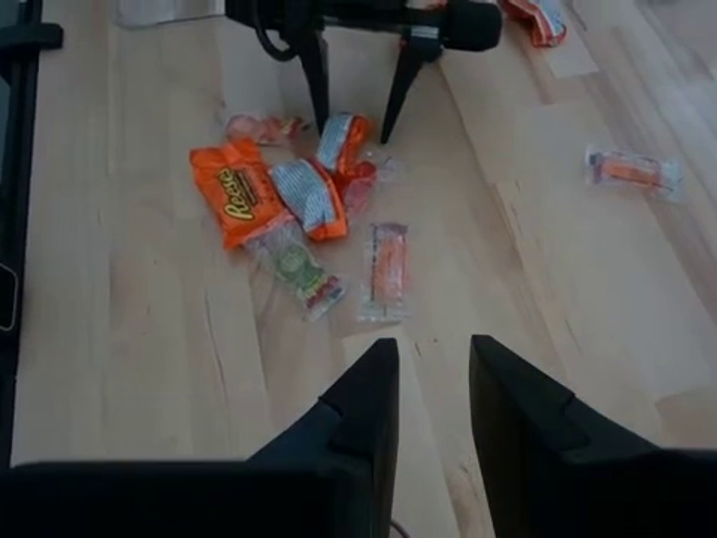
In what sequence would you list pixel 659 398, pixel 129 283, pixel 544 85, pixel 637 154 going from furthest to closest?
pixel 544 85
pixel 637 154
pixel 129 283
pixel 659 398

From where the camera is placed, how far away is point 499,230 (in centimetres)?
34.7

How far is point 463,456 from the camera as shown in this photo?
28.2 centimetres

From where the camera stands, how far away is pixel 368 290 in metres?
0.327

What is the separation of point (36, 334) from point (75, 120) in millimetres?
179

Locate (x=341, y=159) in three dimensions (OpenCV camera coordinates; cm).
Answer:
(-1.2, -7.9, 35.0)

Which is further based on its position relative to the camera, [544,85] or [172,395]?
[544,85]

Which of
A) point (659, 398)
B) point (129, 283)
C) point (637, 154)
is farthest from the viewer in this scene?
point (637, 154)

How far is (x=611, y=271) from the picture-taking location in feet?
1.088

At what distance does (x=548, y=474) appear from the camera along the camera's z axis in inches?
2.39

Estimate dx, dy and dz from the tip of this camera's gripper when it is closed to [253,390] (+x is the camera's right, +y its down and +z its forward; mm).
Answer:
(-79, 56, 192)

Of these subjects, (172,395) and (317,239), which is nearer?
(172,395)

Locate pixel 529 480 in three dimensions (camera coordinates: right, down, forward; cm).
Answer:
(2.4, 3.0, 6.8)

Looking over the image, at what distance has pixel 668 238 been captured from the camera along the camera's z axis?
0.342m

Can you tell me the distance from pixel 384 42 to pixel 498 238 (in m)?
0.213

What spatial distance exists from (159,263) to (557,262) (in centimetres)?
27.7

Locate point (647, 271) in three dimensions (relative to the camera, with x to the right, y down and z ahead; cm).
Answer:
(20.2, 0.2, 33.1)

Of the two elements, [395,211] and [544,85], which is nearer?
[395,211]

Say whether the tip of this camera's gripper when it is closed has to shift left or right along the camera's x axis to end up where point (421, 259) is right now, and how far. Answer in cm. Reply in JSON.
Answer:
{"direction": "right", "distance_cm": 3.0}

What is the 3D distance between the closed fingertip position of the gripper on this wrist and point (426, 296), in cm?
22.0

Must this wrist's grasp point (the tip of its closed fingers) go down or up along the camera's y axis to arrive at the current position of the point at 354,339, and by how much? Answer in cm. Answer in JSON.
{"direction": "down", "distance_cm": 2.7}

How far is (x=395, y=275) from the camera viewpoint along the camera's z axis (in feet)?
1.084

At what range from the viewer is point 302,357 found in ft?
1.015

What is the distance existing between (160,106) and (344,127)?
15.7cm

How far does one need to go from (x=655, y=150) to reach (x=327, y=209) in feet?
0.873

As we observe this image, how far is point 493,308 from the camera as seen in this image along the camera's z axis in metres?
0.322

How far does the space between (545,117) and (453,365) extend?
0.224 meters
